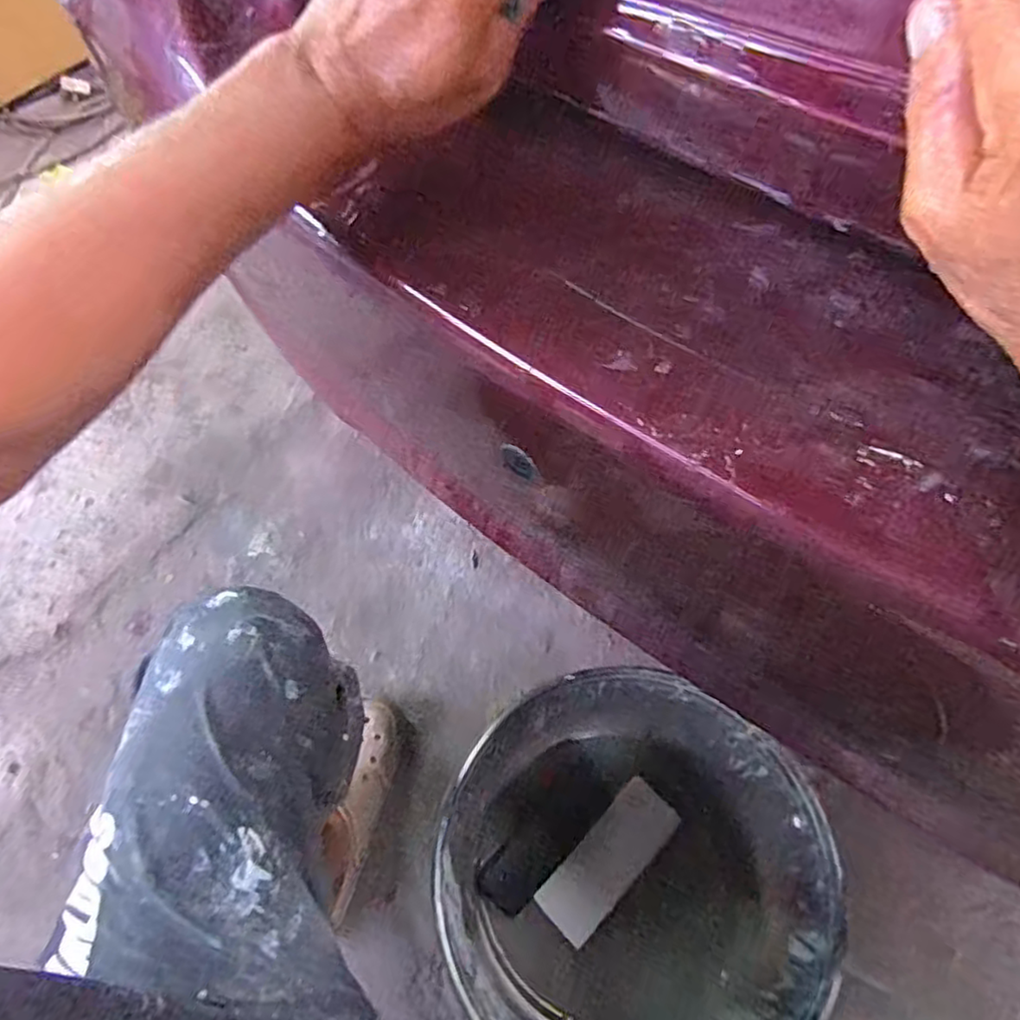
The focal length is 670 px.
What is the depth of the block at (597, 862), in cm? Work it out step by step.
Edge pixels: (661, 796), (553, 926)
Actual size: about 17.3 cm
Size in pixels = sqrt((661 - 553)^2 + (926 - 796)^2) = 169 px
Depth = focal length * actual size / size in pixels = 670 * 17.3 / 169 = 68.6 cm
